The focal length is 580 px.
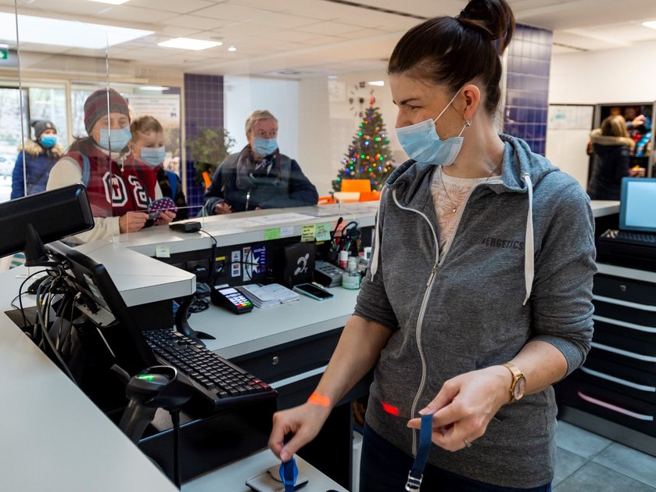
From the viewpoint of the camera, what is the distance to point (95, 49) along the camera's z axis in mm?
4818

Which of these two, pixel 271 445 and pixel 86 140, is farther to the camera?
pixel 86 140

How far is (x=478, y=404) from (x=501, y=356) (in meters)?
0.23

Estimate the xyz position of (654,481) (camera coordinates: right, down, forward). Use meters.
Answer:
(1.46, 1.05, 2.65)

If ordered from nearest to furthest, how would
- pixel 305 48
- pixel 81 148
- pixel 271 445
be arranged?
pixel 271 445 → pixel 81 148 → pixel 305 48

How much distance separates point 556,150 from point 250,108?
20.0 ft

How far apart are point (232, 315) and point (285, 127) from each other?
5.90 ft

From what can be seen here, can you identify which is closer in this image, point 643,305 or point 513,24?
point 513,24

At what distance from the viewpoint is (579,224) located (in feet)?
3.35

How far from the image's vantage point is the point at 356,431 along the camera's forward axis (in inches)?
102

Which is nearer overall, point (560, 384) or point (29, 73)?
point (560, 384)

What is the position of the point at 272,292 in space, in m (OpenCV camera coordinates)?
(-0.22, 0.19, 2.33)

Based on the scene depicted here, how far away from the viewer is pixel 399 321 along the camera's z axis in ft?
3.87

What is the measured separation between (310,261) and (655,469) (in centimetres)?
188

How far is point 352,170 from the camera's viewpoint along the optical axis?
682 centimetres

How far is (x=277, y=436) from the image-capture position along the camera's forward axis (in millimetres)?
1015

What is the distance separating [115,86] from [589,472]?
271 cm

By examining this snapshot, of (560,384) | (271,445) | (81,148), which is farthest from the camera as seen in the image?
(560,384)

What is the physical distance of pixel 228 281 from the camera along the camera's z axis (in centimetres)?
236

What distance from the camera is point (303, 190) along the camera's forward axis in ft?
11.1

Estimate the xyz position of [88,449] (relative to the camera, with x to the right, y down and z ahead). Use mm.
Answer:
(-328, 279, 789)

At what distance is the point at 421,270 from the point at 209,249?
50.1 inches

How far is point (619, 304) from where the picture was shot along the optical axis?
291cm
